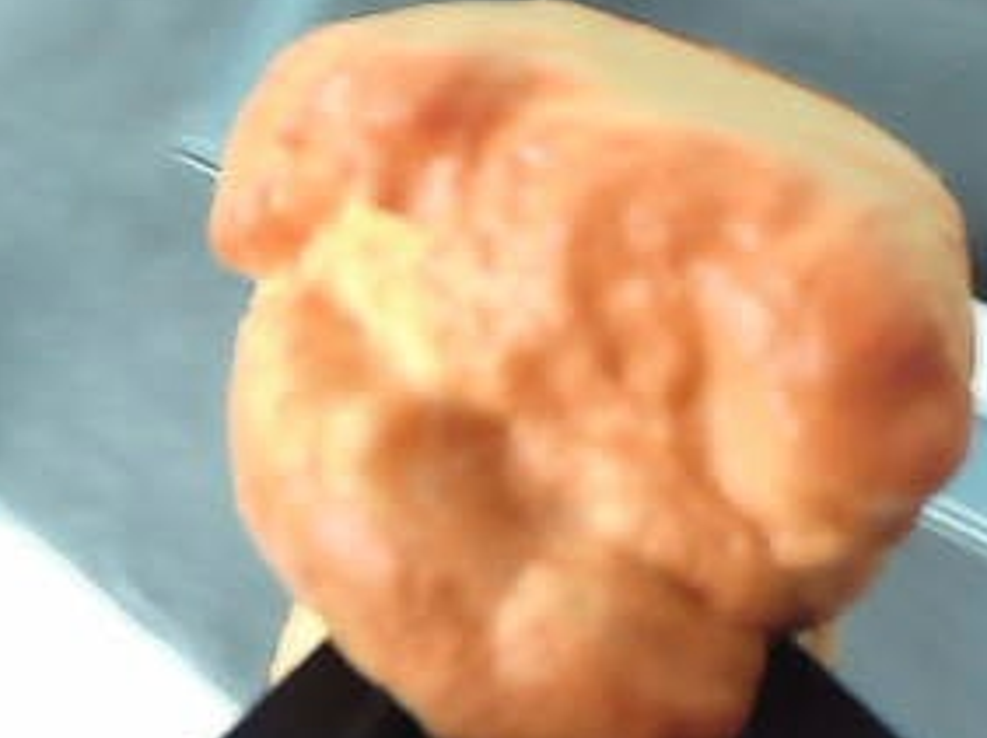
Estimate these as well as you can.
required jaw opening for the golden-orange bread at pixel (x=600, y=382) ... 4.9 cm
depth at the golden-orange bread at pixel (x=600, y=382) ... 9.1 cm
